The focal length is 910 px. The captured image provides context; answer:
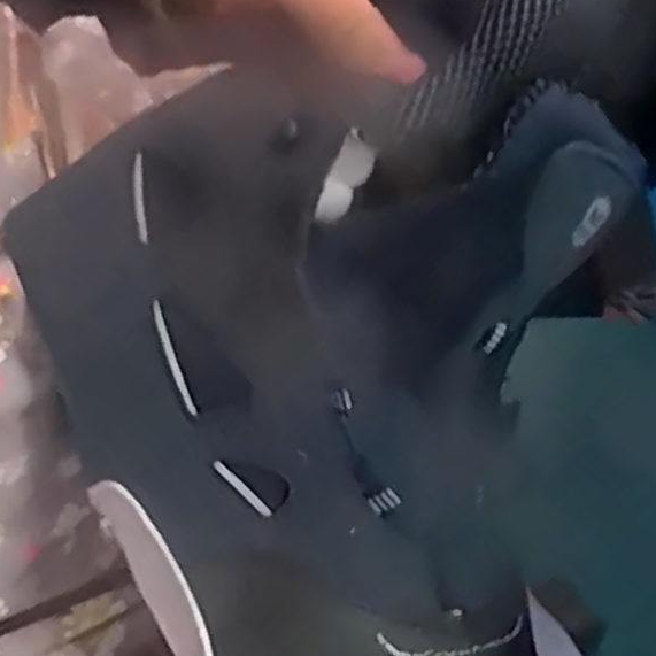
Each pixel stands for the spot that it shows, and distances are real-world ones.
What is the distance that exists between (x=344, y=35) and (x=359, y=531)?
0.15m

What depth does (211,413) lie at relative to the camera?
0.28 metres

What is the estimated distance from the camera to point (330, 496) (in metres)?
0.28

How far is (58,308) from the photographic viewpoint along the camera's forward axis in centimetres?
29.8

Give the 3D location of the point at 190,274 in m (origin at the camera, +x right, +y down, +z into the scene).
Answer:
(-0.041, -0.016, 0.279)

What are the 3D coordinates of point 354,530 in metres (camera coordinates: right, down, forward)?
(0.008, 0.062, 0.277)

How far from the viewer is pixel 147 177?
285 millimetres

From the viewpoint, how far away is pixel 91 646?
34.8 centimetres

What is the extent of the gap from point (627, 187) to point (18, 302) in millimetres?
192

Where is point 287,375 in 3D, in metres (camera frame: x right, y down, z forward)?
(-0.011, 0.014, 0.271)

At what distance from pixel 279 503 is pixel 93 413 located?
0.217ft

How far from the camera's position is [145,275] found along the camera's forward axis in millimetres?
287

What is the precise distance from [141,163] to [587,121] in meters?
0.13

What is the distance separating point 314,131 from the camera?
0.24 metres

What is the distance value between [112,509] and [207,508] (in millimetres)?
30

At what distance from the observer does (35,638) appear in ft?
1.11

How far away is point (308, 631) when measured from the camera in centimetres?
26.9

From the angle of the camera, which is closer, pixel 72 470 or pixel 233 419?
pixel 233 419
